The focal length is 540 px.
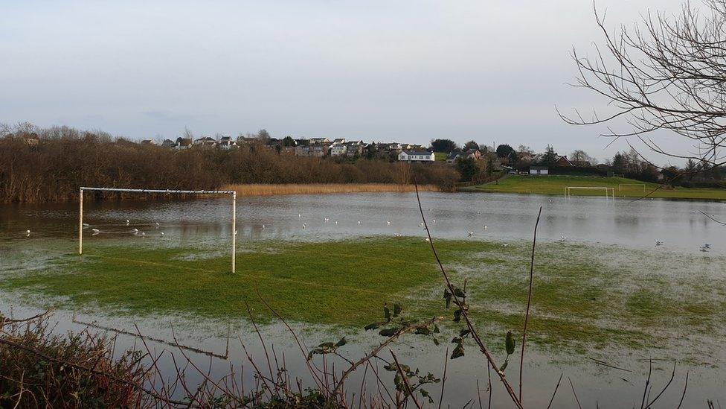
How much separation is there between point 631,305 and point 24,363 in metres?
8.84

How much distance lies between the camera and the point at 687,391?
5.72 m

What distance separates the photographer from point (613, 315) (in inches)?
335

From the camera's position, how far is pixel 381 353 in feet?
22.2

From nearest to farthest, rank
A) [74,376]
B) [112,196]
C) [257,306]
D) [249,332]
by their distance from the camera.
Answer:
1. [74,376]
2. [249,332]
3. [257,306]
4. [112,196]

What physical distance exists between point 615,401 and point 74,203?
117 feet

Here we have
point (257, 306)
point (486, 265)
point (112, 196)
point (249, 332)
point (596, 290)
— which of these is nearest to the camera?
point (249, 332)

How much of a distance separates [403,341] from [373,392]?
163 centimetres

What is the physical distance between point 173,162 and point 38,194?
13304 mm

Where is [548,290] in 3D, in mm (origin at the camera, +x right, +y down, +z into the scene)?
(3485, 1620, 10188)

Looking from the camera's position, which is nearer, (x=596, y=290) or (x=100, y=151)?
(x=596, y=290)

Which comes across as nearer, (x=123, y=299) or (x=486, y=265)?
(x=123, y=299)

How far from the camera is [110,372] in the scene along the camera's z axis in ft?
12.1

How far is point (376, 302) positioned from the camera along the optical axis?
29.5ft

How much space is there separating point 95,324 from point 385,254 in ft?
27.8

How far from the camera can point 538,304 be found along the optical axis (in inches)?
361

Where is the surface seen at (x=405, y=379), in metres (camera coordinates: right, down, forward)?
(0.18, 0.72, 2.25)

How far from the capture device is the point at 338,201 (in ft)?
131

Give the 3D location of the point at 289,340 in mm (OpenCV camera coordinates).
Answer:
(-950, 1764, 7031)

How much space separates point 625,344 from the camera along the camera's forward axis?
7.11 metres

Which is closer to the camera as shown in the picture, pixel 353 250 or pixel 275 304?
pixel 275 304

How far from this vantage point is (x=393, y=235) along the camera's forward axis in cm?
1942

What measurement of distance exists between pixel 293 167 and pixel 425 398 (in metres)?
55.7
